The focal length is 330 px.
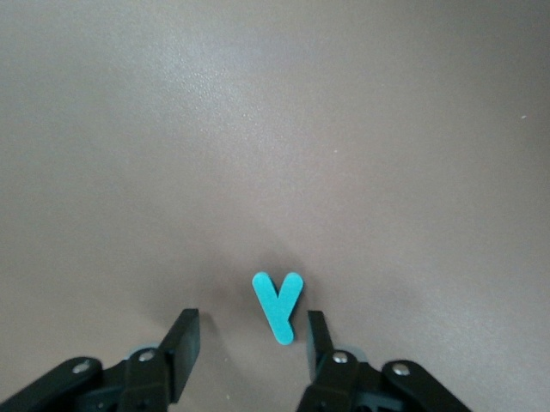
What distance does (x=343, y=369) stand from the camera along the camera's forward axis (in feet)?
0.356

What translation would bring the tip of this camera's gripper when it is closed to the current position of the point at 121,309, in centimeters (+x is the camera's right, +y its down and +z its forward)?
(-6.6, -0.9, 0.0)

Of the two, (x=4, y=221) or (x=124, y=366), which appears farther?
(x=4, y=221)

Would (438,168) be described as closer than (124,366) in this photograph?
No

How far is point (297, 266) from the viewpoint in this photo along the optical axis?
162mm

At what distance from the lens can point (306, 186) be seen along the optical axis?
6.43 inches

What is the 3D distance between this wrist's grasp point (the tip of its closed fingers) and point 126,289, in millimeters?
67

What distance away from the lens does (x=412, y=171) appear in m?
0.162

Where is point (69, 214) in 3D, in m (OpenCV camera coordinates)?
(-0.105, 0.003, 0.166)

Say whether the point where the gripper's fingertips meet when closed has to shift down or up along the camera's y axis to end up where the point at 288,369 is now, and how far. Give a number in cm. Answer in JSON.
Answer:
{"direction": "down", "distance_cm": 1.9}

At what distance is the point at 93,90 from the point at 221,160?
75mm

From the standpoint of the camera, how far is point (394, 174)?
0.532 feet

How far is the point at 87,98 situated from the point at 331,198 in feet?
0.438

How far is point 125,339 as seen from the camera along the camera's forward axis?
0.537 ft

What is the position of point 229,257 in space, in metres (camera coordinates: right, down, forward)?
(-0.023, 0.025, 0.163)

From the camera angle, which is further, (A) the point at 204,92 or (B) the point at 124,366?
(A) the point at 204,92

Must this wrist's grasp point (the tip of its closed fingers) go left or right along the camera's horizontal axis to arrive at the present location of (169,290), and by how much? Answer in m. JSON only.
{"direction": "left", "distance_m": 0.042}

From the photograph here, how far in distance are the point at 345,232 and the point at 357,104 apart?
6.3cm

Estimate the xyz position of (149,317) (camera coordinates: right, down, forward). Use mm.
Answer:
(-63, 54, 164)

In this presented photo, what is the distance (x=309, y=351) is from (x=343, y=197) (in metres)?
0.073

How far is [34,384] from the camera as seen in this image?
101 millimetres

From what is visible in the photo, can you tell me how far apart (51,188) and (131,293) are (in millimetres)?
67

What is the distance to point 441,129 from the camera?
0.162 m

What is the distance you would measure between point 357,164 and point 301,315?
3.10 inches

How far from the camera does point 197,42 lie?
16.7 cm
